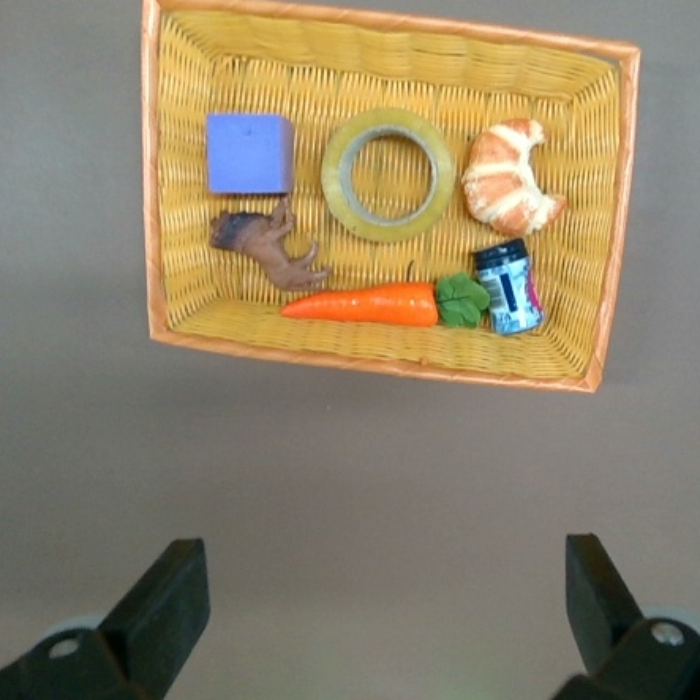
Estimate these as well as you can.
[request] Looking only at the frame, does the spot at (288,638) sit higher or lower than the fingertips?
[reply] lower
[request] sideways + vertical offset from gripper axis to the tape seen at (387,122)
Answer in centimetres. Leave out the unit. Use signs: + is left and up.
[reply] (2.0, 18.7)
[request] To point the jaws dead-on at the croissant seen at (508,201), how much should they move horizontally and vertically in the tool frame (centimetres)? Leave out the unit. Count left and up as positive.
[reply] (-8.1, 12.0)
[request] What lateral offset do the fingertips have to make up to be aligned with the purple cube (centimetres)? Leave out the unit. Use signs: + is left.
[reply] 12.8
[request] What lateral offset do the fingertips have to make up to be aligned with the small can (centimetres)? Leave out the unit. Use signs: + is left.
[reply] -7.9
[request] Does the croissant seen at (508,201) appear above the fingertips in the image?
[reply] yes
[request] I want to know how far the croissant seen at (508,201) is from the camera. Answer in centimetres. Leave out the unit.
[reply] 51.2
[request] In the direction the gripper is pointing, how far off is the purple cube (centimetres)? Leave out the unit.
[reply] 35.0
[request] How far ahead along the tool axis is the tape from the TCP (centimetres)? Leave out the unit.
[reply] 37.6
